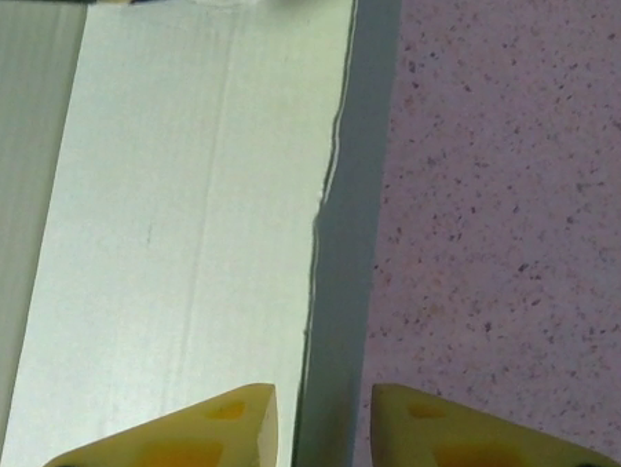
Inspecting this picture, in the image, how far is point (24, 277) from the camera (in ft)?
0.535

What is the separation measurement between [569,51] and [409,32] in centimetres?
9.1

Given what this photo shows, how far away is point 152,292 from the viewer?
0.572 ft

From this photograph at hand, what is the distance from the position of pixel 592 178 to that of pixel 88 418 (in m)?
0.235

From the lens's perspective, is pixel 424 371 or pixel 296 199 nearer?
pixel 296 199

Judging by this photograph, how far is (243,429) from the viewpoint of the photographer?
0.075 metres

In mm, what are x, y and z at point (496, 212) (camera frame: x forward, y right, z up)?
(230, 80, 9)

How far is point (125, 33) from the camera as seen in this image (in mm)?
177

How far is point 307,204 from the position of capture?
190mm

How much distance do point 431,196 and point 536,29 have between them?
0.340 ft

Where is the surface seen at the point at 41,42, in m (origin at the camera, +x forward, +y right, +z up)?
(0.169, -0.085, 0.061)

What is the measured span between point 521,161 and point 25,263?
0.199 metres

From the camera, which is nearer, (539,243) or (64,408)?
(64,408)

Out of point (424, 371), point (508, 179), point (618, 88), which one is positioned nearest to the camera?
point (424, 371)

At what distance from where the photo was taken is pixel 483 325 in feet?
0.732

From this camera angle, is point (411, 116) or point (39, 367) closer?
point (39, 367)

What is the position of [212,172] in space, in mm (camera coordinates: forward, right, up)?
(183, -33, 21)

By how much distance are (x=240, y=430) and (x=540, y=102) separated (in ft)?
0.735

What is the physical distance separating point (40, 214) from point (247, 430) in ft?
0.400

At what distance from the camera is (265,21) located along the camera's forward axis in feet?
0.631

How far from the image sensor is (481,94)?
232mm

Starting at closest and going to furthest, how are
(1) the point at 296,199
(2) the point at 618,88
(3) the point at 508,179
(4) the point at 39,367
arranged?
(4) the point at 39,367
(1) the point at 296,199
(3) the point at 508,179
(2) the point at 618,88

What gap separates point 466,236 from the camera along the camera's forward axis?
223mm
